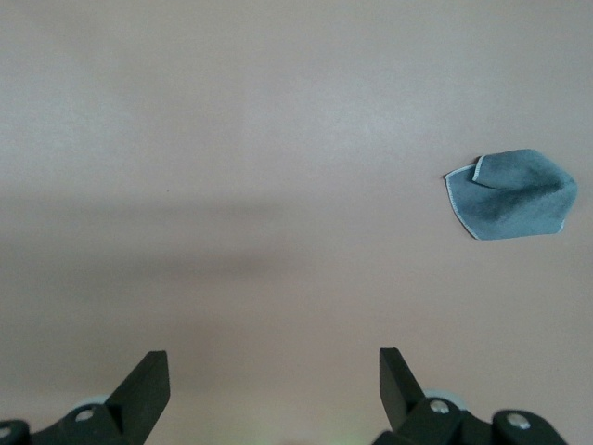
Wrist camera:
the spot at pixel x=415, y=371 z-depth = 66.0 centimeters.
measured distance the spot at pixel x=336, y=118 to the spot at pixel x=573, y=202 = 39.1 centimeters.
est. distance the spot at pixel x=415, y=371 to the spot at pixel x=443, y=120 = 44.9 centimeters.
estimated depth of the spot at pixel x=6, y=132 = 59.4 centimeters.
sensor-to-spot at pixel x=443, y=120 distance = 57.9 centimeters.
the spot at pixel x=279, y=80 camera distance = 57.2 centimeters.
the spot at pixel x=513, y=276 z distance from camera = 62.4 centimeters.
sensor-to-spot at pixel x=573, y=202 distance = 55.0 centimeters.
